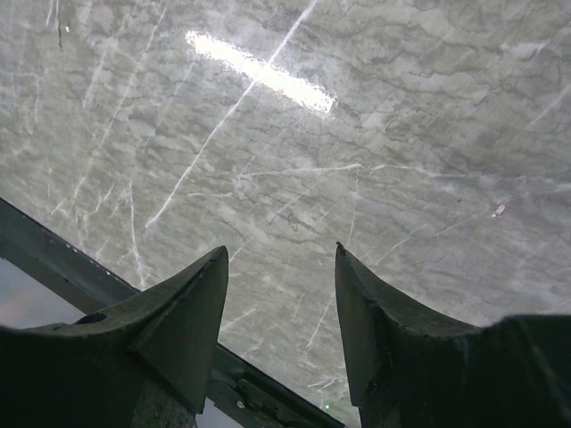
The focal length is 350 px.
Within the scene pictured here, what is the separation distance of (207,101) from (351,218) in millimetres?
129

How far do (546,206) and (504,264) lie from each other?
43mm

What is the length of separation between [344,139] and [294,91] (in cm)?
4.3

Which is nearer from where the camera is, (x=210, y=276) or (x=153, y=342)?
(x=153, y=342)

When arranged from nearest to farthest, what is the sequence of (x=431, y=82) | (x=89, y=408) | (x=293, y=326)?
1. (x=89, y=408)
2. (x=431, y=82)
3. (x=293, y=326)

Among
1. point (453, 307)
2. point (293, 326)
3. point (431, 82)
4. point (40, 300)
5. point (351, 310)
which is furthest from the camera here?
point (40, 300)

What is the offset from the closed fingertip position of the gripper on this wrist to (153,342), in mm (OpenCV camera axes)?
(-23, 8, -77)

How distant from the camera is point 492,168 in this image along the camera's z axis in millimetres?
189

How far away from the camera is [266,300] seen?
1.042ft

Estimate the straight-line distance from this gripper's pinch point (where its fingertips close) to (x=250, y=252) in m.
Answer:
0.152

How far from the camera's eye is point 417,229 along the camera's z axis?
22.4 centimetres

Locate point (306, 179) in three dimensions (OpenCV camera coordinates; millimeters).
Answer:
(10, -22, 241)

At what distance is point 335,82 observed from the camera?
0.202 meters

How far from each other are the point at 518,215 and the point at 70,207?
0.417 m

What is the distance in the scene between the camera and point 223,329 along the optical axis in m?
0.368

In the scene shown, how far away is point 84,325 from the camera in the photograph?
0.072 m

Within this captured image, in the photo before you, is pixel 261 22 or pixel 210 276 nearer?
pixel 210 276

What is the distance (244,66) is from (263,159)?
0.203 feet

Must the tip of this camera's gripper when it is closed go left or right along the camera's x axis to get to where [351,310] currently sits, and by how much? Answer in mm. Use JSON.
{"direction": "right", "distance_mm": 23}

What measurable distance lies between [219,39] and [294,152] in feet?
0.277

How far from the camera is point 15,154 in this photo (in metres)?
0.379

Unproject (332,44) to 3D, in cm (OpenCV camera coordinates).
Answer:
(2.2, -9.3, 19.4)

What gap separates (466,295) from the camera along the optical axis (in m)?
0.232

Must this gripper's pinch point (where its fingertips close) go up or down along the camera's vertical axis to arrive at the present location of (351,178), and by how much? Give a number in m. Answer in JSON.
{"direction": "up", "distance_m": 0.040}

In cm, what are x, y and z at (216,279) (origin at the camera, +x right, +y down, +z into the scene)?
(-2.7, 2.4, 12.6)

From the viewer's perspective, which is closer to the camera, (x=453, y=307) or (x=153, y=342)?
(x=153, y=342)

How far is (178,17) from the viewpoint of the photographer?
22.4 centimetres
